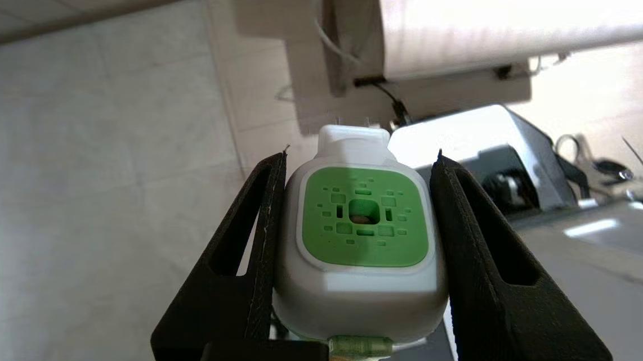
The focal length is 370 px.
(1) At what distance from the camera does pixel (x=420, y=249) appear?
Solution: 9.7 cm
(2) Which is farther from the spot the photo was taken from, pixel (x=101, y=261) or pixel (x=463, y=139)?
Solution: pixel (x=101, y=261)
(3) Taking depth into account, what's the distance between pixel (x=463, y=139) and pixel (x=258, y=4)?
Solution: 62.1 cm
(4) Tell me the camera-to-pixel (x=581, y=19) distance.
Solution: 27.6 cm
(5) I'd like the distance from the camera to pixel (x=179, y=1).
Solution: 89.1 cm
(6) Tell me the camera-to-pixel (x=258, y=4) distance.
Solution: 94.9 cm
